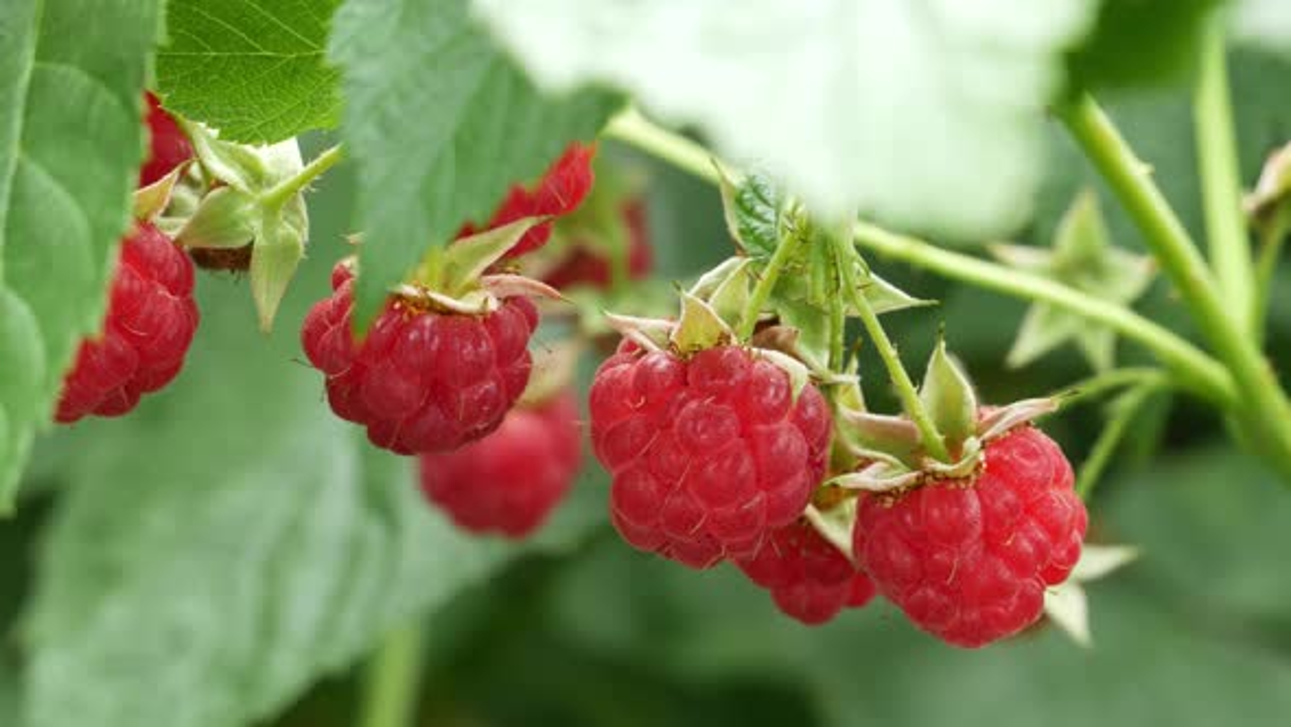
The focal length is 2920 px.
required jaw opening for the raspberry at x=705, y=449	18 mm
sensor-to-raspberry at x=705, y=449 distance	222 mm
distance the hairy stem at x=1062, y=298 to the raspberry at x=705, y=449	51 mm
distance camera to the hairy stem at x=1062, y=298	259 mm
